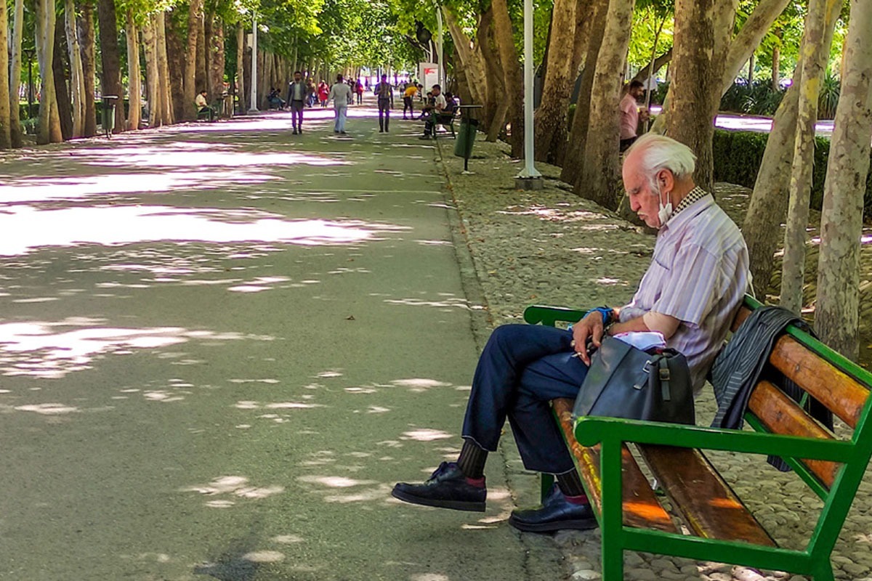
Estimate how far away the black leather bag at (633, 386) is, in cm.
410.5
